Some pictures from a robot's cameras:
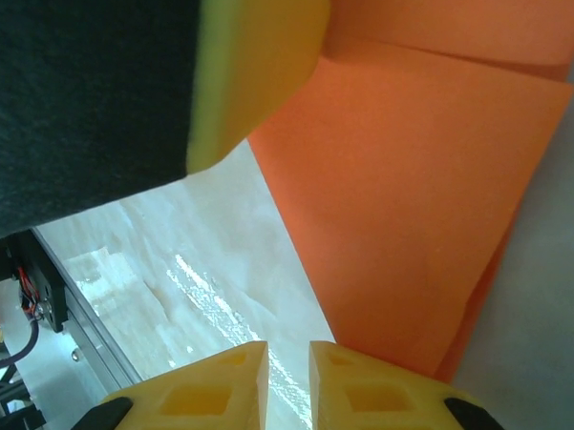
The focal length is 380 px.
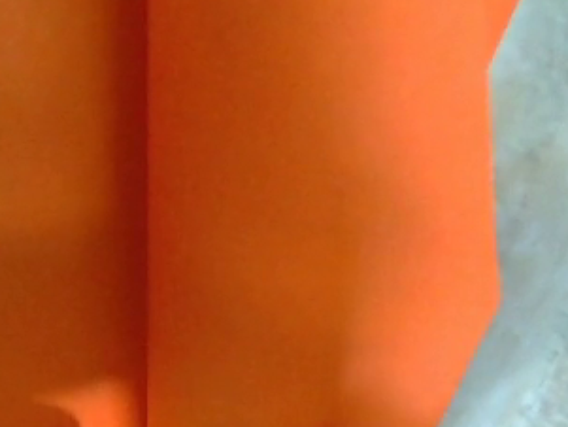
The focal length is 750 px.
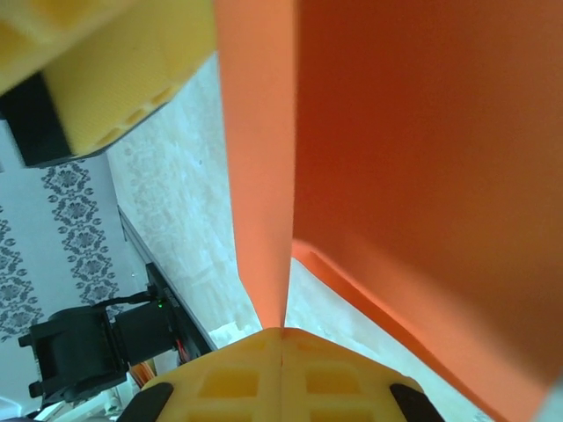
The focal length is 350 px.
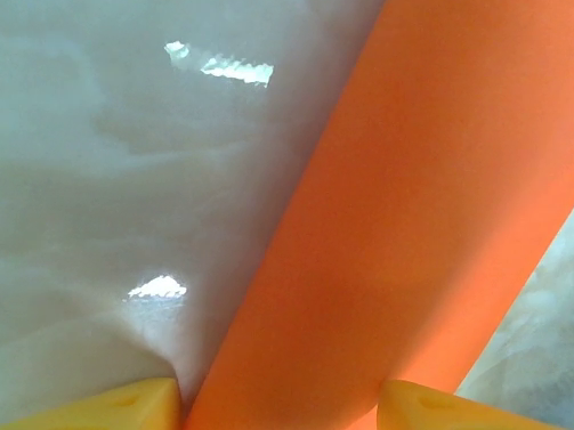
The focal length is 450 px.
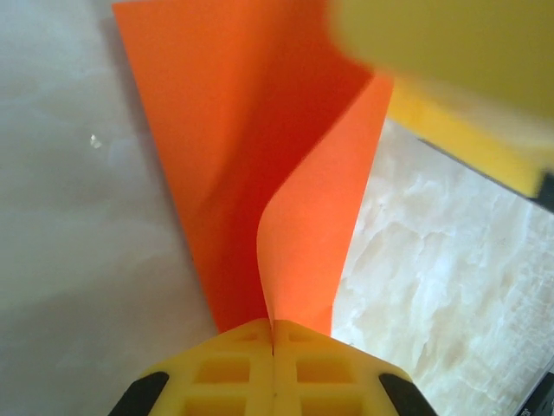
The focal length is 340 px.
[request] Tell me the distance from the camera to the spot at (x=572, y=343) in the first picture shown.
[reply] around 64 millimetres
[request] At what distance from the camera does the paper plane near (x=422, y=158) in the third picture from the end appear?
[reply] around 90 millimetres
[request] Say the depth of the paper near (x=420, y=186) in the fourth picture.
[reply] around 76 millimetres
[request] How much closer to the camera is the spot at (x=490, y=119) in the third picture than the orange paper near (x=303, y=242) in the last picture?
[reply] 32 millimetres
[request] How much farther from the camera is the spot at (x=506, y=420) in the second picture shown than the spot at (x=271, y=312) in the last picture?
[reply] 142 millimetres
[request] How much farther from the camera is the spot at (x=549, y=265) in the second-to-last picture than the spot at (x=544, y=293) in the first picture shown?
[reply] 63 millimetres
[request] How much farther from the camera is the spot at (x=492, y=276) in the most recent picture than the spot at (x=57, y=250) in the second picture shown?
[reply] 140 millimetres
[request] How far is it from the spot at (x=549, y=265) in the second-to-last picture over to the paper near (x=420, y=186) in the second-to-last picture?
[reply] around 76 millimetres
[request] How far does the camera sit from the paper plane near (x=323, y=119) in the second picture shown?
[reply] around 86 millimetres
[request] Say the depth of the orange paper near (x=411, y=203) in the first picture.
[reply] around 76 millimetres
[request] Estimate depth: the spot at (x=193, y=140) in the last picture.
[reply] around 78 millimetres
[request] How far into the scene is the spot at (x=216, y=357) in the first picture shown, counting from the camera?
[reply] around 80 millimetres
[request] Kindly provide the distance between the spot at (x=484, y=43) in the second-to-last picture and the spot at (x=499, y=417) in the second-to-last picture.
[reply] around 59 millimetres
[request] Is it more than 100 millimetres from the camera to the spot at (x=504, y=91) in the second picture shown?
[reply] yes
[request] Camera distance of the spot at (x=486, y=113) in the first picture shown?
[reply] around 62 millimetres
